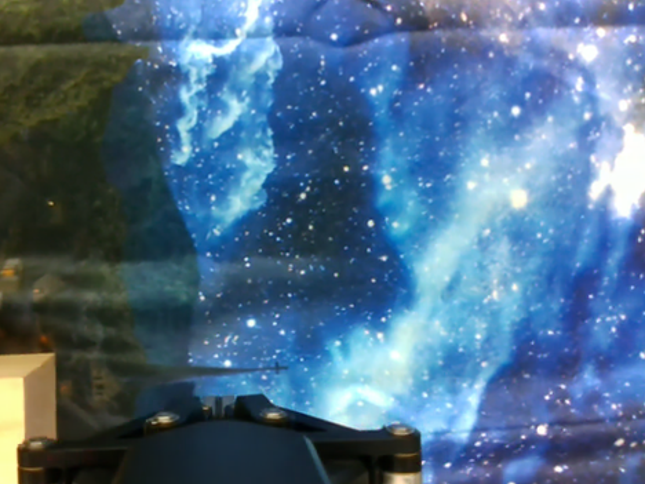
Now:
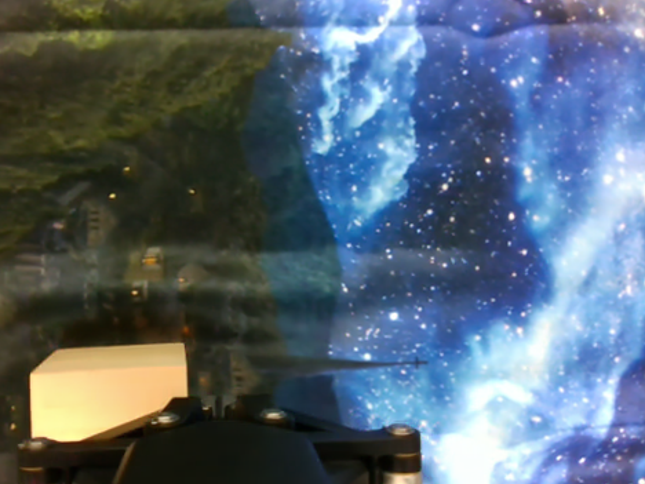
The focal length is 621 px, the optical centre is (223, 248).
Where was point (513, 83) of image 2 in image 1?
[372, 91]
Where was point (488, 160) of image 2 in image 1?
[347, 169]
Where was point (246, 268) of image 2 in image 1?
[104, 278]
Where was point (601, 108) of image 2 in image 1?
[465, 114]
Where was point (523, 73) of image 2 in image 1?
[382, 81]
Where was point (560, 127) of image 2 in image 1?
[421, 134]
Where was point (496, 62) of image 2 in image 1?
[355, 71]
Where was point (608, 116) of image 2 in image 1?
[472, 122]
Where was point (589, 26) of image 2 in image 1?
[452, 32]
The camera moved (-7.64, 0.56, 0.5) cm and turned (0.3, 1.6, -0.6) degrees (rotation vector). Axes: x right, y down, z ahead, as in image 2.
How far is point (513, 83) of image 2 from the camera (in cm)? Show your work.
In image 1: (372, 91)
Lens distortion: small
With the camera's turn undone = (372, 91) rotated by (-0.3, -1.6, 0.6) degrees = (355, 97)
Shift in x = 355 - 513 = -158 px
Pixels from centre = 355 - 223 = 132 px
Depth = (focal length · move right - pixels from centre · move ahead) / shift = (621 · (-7.64) - 132 · 0.5) / (-158) = (-4744.44 - 66) / (-158) = -4810.44 / (-158) = 30.4 cm
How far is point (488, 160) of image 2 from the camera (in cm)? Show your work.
In image 1: (347, 169)
Lens distortion: small
With the camera's turn undone = (347, 169) rotated by (-0.3, -1.6, 0.6) degrees = (330, 174)
Shift in x = 330 - 488 = -158 px
Pixels from centre = 330 - 223 = 107 px
Depth = (focal length · move right - pixels from centre · move ahead) / shift = (621 · (-7.64) - 107 · 0.5) / (-158) = (-4744.44 - 53.5) / (-158) = -4797.94 / (-158) = 30.4 cm
